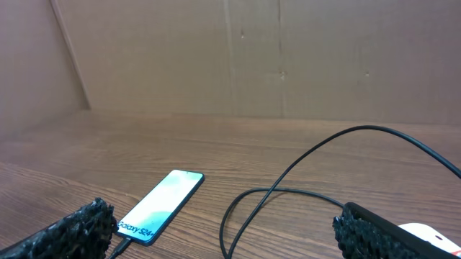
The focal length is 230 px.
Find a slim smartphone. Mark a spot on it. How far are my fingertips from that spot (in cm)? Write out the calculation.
Where the fingertips would meet: at (228, 214), depth ≈ 9.5 cm
Slim smartphone: at (146, 220), depth ≈ 34.9 cm
Ahead = object depth − fingertip depth = 34.9 − 9.5 = 25.4 cm
Right of the fingertips ≈ -12.3 cm
Down from the fingertips ≈ 10.4 cm
Straight-line distance = √(ahead² + right² + down²) = √(25.4² + (-12.3)² + 10.4²) = 30.1 cm
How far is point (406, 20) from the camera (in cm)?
45.6
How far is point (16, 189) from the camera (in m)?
0.495
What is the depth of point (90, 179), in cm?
49.2
